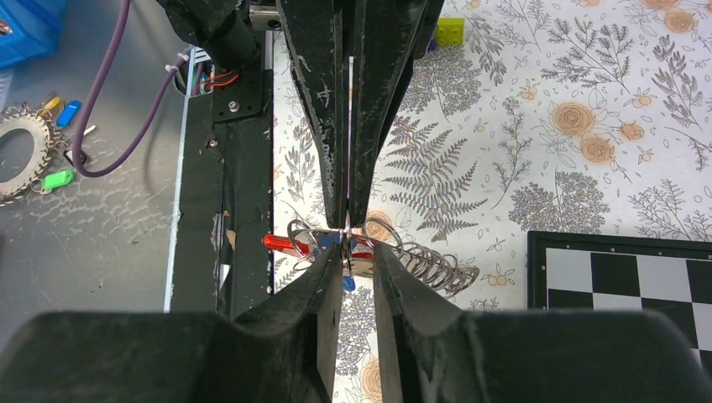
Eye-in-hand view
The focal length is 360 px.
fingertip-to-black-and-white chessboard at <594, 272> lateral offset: Right 20.3 centimetres
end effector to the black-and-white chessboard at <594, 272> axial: 7.3 centimetres
